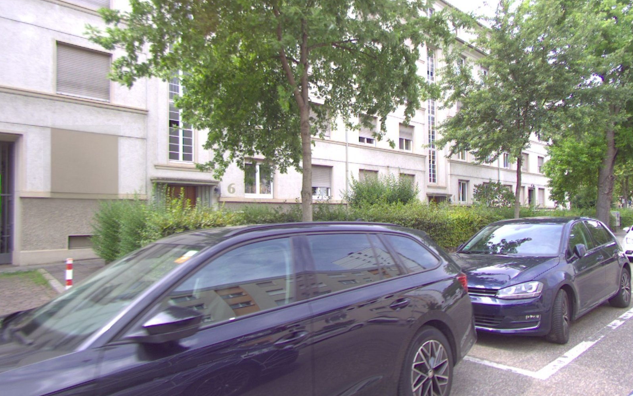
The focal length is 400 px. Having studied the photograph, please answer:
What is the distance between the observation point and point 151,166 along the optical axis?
14563mm

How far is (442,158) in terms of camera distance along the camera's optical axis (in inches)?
1076

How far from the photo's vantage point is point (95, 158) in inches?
531

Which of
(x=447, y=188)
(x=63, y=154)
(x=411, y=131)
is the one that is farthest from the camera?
(x=447, y=188)

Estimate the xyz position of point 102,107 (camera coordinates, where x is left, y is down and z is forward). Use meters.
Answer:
(7.23, -2.94, 13.50)

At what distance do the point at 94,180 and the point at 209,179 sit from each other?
12.9ft

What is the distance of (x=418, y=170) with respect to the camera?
2505cm

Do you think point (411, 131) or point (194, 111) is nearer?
point (194, 111)

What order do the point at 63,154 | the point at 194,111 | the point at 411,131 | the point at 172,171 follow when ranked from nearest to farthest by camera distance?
the point at 194,111 < the point at 63,154 < the point at 172,171 < the point at 411,131

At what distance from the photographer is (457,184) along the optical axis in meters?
28.0

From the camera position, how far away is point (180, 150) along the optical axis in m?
15.7

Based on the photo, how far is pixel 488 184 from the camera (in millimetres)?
26748

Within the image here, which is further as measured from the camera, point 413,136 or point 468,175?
point 468,175

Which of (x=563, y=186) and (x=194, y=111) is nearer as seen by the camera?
(x=194, y=111)

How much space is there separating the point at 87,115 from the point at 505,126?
1411cm

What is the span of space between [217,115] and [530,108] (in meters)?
11.2

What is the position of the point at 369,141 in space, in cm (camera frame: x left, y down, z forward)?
(-300, -310, 2252)

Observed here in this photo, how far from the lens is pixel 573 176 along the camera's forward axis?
25.6m

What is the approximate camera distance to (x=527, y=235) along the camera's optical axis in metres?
7.45

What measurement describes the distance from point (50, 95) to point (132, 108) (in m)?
2.42

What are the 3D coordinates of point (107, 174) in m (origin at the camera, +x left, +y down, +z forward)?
(7.22, -0.76, 13.75)

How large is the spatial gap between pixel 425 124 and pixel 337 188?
9.18m

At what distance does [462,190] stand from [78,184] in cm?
2444
